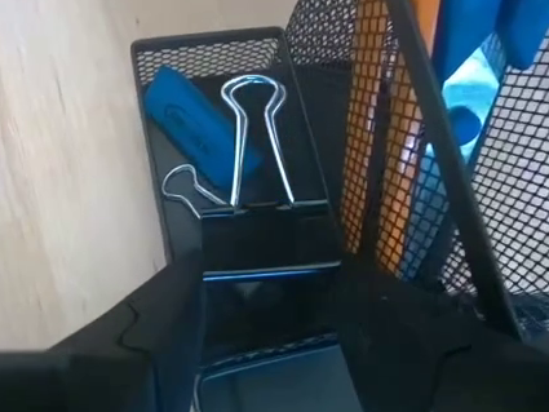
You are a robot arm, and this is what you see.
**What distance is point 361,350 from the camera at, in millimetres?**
88 millimetres

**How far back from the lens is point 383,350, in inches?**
3.1 inches

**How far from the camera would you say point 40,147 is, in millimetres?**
158 millimetres

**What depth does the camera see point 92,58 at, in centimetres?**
17.2 centimetres

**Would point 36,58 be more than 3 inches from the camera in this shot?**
yes

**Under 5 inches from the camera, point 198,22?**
no

